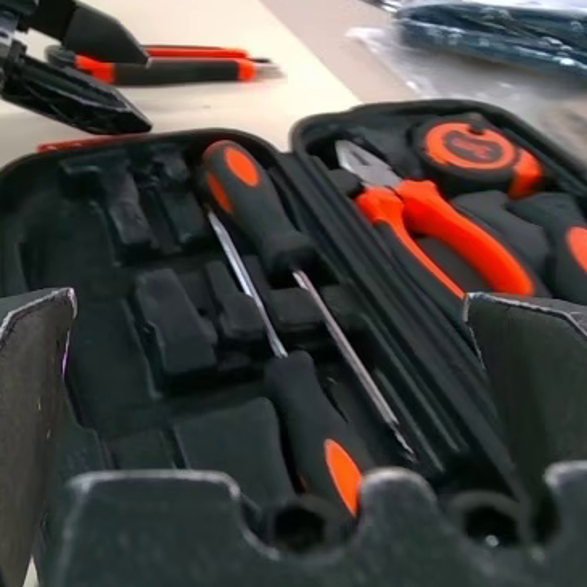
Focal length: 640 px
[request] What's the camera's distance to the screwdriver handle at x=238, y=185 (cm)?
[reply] It's about 29.2 cm away.
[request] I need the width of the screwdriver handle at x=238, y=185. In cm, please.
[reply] It's about 2.5 cm across.
